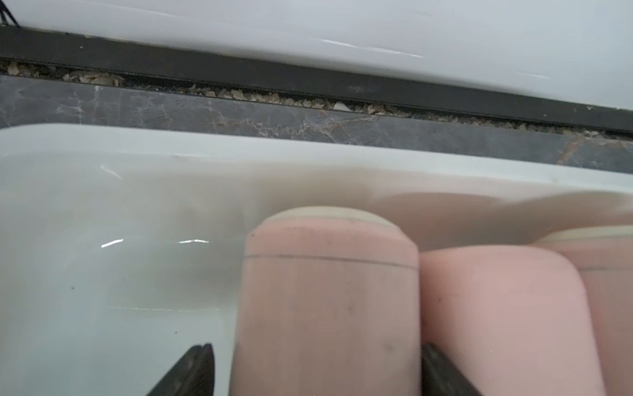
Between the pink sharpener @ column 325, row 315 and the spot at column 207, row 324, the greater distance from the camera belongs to the spot at column 207, row 324.
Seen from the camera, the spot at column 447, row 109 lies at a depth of 0.228 m.
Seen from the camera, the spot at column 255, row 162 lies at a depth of 0.096 m.
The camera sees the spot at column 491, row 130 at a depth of 0.212 m.
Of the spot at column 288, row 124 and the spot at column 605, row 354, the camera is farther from the spot at column 288, row 124.
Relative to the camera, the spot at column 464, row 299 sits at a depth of 0.092 m.
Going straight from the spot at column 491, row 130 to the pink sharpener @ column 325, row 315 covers 0.197 m.
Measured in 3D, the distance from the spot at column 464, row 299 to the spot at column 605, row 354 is 0.054 m.
